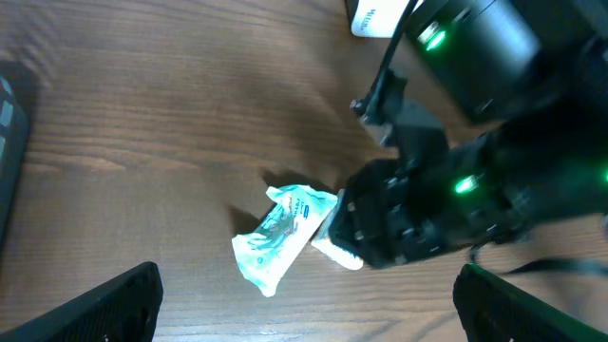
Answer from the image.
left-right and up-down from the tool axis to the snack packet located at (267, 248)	1.5 in left; 4.9 in down
